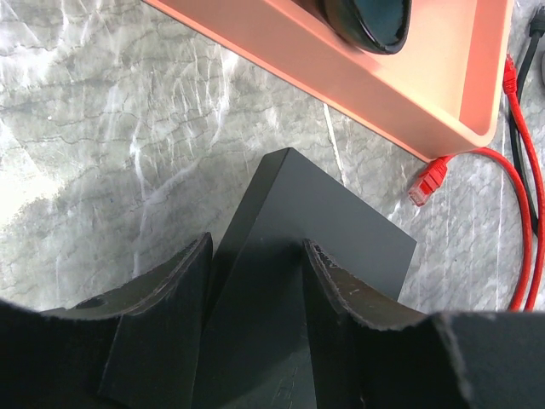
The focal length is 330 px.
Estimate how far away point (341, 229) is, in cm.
16.4
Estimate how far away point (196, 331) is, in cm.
11.7
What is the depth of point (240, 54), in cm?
16.5
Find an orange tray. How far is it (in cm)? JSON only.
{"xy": [411, 95], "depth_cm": 17.2}
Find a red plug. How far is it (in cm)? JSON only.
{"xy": [430, 179], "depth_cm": 20.9}
